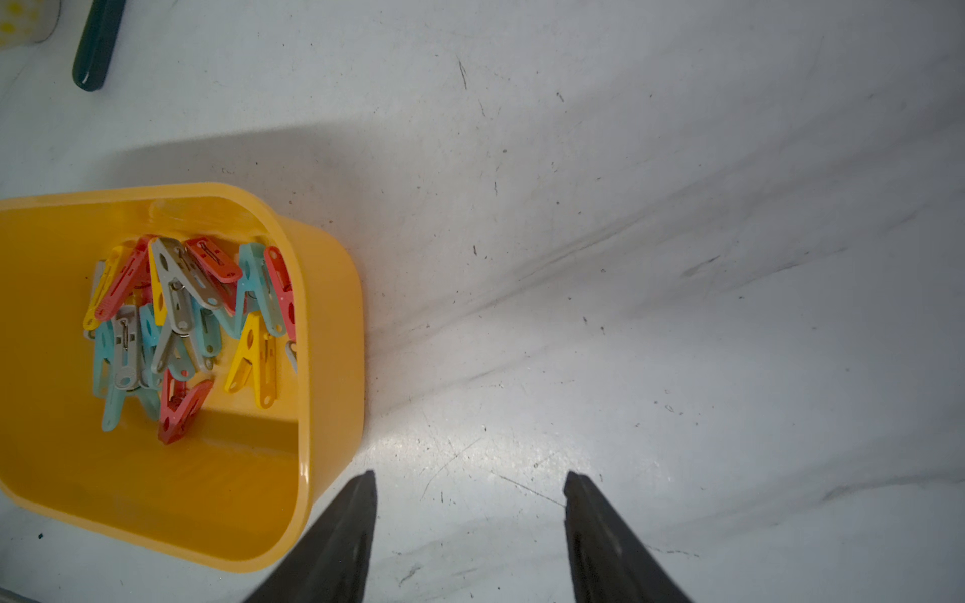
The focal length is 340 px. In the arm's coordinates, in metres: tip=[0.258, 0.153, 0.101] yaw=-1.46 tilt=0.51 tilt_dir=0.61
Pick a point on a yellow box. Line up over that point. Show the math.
Yellow box: at (209, 499)
Going straight down, the gripper lands at: (517, 400)
Offset right in the image ≈ -0.173 m
Offset up in the image ≈ -0.058 m
Image right, in the arm's axes = (cos(yaw), sin(yaw)) = (cos(-1.46), sin(-1.46)) = (0.111, -0.994)
Image up, in the arm's axes = (-sin(yaw), cos(yaw)) = (0.994, 0.111)
Move = offset right · image right + offset up · image up = -0.173 · (0.111, -0.994) + (-0.058) · (0.994, 0.111) = (-0.077, 0.166) m
Goal = tip + move = (0.258, 0.153) + (-0.077, 0.166) = (0.181, 0.319) m
Length of the move = √((-0.077)² + 0.166²) = 0.183 m
Lined up already (within 0.02 m)? 0.183 ≥ 0.02, so no
